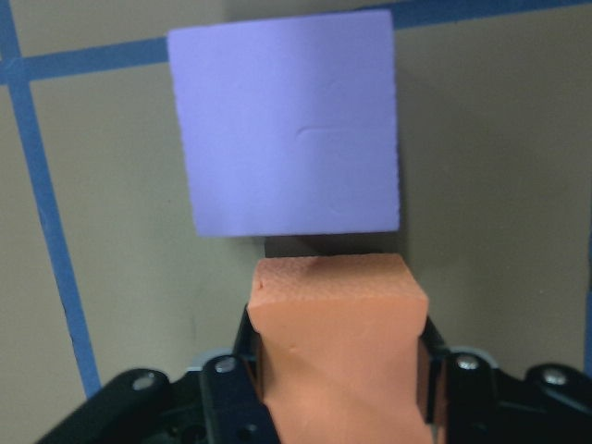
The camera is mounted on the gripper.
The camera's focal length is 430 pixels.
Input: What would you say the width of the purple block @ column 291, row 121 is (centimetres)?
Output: 6.1 centimetres
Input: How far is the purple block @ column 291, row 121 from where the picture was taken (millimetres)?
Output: 121 millimetres
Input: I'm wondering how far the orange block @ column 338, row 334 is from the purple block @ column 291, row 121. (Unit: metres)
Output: 0.065 metres
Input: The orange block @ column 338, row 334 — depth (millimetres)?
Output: 132 millimetres
